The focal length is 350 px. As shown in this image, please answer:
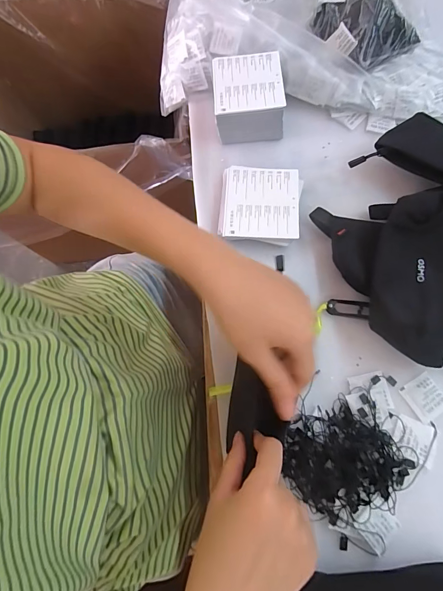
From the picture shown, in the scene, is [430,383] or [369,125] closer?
[430,383]

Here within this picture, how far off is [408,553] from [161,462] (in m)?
0.251

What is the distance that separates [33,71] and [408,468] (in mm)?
1352

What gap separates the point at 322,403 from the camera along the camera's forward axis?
0.385 metres

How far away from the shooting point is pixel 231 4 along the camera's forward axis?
425 mm

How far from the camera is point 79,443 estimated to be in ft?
0.947

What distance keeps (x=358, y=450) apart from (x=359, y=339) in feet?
0.372

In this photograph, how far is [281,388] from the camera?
275 mm

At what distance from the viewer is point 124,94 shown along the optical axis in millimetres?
1122

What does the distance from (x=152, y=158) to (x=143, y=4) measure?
495mm

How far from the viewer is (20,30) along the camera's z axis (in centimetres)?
91.1

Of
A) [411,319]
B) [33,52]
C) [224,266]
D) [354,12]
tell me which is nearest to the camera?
[224,266]

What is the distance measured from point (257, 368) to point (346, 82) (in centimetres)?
41.9

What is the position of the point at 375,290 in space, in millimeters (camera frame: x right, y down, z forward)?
(171, -8, 375)

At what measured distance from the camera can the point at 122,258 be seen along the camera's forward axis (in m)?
0.541

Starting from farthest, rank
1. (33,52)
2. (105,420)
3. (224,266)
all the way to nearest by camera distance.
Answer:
(33,52)
(105,420)
(224,266)

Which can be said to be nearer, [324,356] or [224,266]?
[224,266]

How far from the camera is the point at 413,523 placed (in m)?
0.356

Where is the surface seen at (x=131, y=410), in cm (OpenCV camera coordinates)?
(-8.0, 10.2, 33.7)

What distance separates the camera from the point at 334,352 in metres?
0.401

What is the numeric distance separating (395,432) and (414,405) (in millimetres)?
36

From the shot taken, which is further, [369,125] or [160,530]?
[369,125]

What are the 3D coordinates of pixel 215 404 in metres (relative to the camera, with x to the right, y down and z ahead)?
(-0.004, 0.116, 0.399)
